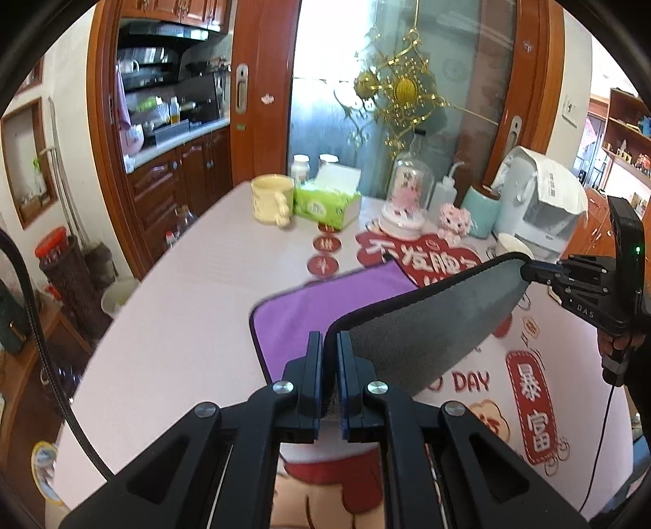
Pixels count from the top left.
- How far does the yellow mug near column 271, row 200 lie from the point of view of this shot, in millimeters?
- Around 487 mm.
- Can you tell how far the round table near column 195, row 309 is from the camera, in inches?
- Around 13.6 in.
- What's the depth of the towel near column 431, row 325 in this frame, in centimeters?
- Around 15.7 cm.
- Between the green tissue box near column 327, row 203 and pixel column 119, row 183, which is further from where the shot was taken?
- Pixel column 119, row 183.
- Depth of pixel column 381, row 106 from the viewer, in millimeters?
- Around 562 mm.
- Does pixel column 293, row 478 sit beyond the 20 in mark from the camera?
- No.
